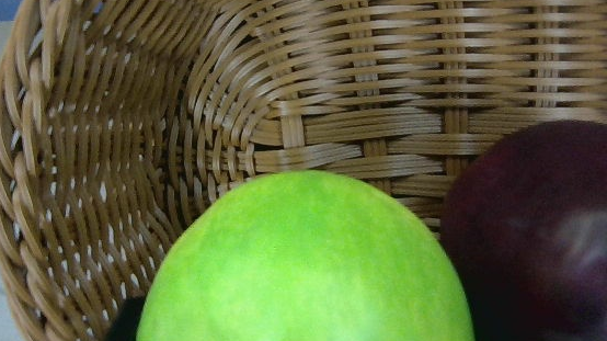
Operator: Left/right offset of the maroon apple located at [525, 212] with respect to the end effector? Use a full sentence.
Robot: I need to move sideways to line up with the maroon apple located at [525, 212], and the move is 6.1 centimetres to the right.
